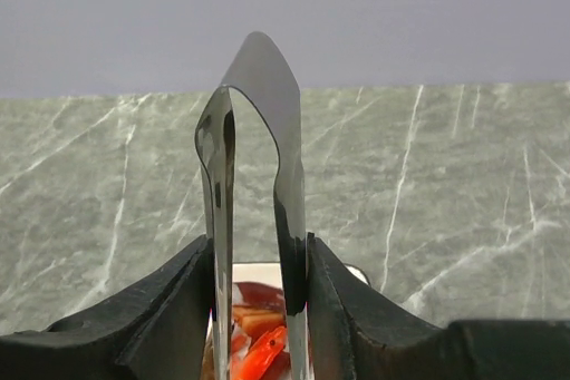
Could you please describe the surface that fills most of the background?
Grey marble-patterned surface with white veins
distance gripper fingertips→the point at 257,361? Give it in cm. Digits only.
16.2
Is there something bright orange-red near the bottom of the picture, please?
Yes, there is.
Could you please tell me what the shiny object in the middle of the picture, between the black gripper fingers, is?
A pair of metal tongs
